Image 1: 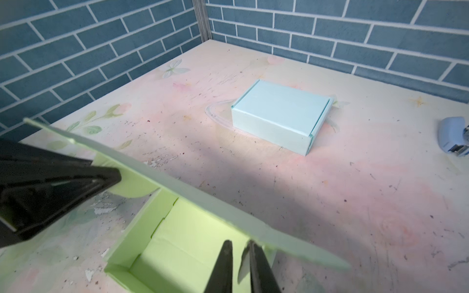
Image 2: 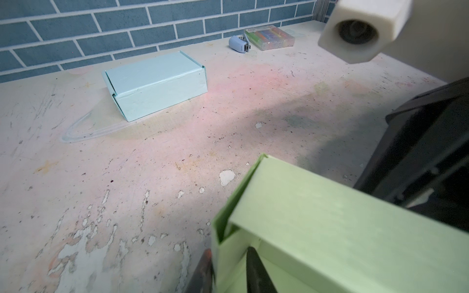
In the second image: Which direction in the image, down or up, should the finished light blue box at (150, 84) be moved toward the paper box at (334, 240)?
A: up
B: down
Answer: B
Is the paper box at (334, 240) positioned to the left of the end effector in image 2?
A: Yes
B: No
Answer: B
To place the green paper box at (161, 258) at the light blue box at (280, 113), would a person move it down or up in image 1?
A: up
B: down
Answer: A
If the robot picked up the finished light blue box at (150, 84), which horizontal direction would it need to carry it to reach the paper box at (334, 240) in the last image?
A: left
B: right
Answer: B
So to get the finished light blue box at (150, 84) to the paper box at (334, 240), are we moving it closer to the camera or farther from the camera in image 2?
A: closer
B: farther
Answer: A
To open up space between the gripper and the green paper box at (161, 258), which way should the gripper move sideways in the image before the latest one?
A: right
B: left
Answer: A
